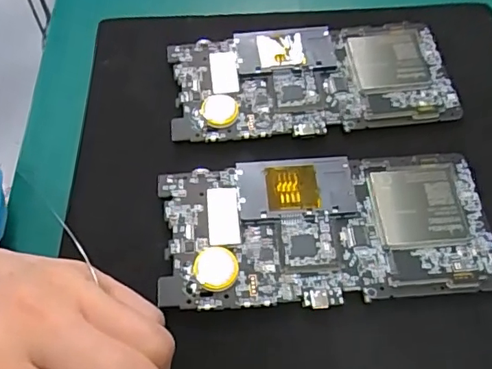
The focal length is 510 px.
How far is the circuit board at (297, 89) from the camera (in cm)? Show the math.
Edge pixels: (175, 100), (451, 81)
Physical size ≈ 15.2 cm
Size in the image = √((451 − 175)² + (100 − 81)²) = 277 px
Depth = focal length × physical size ÷ size in the image = 510 × 15.2 ÷ 277 = 28.0 cm
